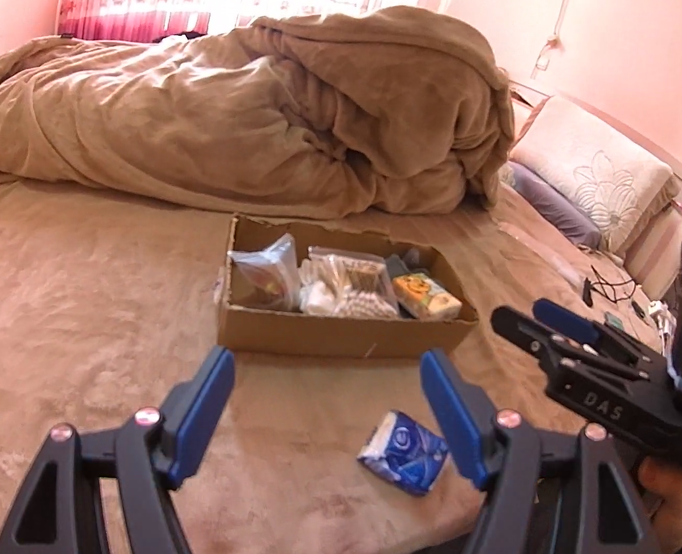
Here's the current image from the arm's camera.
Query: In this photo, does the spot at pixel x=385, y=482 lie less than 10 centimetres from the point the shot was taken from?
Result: nope
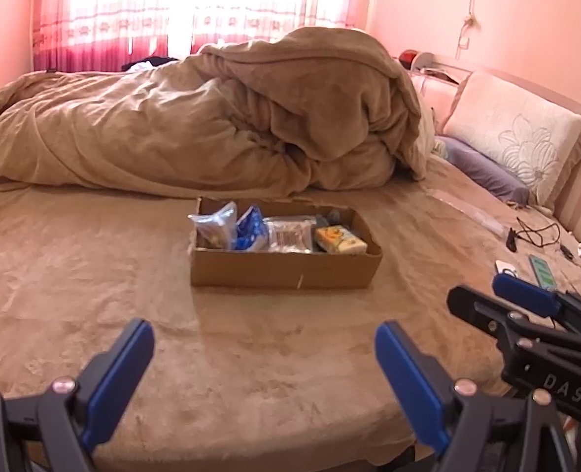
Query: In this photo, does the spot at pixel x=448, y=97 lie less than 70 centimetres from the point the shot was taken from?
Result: nope
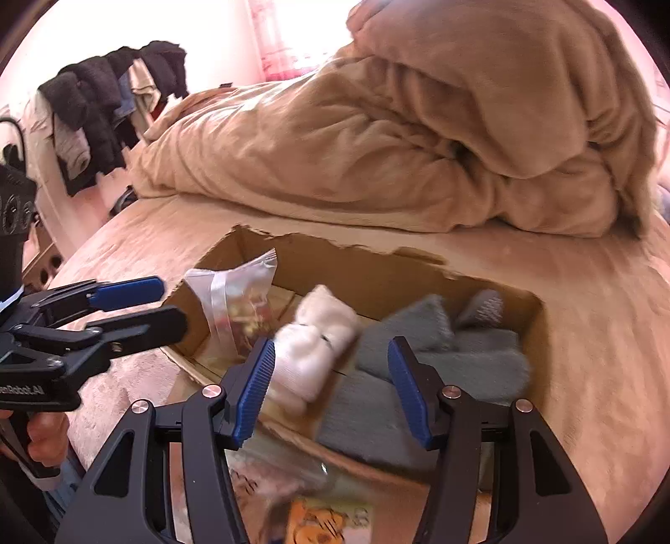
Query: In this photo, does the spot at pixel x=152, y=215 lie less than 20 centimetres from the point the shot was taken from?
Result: nope
